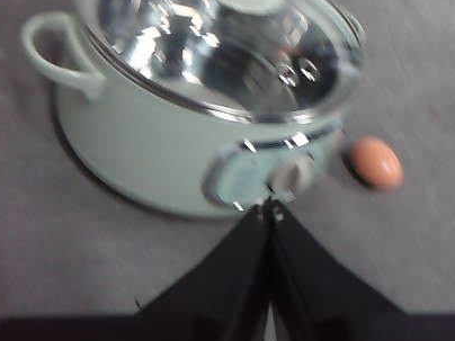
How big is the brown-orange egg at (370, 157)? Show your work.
Actual size ≈ 6.1 cm
Endpoints: (355, 142), (398, 185)
Size in pixels = √((398 − 355)² + (185 − 142)²) = 61 px
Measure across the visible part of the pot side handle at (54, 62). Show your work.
Actual size ≈ 3.4 cm
Endpoints: (38, 71), (82, 48)
Size in pixels = √((82 − 38)² + (71 − 48)²) = 50 px
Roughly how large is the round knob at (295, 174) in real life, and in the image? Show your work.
Actual size ≈ 3.7 cm
Endpoints: (273, 191), (313, 162)
Size in pixels = √((313 − 273)² + (191 − 162)²) = 49 px
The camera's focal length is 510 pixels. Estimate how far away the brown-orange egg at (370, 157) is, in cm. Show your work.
Distance from the camera = focal length × actual size / size in pixels = 510 × 6.1 / 61 = 51.0 cm
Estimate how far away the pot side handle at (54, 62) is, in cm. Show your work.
Distance from the camera = focal length × actual size / size in pixels = 510 × 3.4 / 50 = 34.7 cm
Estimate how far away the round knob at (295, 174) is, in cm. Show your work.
Distance from the camera = focal length × actual size / size in pixels = 510 × 3.7 / 49 = 38.5 cm
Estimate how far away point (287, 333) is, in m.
0.098
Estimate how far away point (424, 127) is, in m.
0.641
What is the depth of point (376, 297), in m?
0.083
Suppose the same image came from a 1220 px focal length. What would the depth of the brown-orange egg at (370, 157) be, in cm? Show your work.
Distance from the camera = focal length × actual size / size in pixels = 1220 × 6.1 / 61 = 122.0 cm
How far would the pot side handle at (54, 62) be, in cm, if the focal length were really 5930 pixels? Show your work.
Distance from the camera = focal length × actual size / size in pixels = 5930 × 3.4 / 50 = 403.2 cm
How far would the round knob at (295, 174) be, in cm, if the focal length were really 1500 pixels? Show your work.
Distance from the camera = focal length × actual size / size in pixels = 1500 × 3.7 / 49 = 113.3 cm
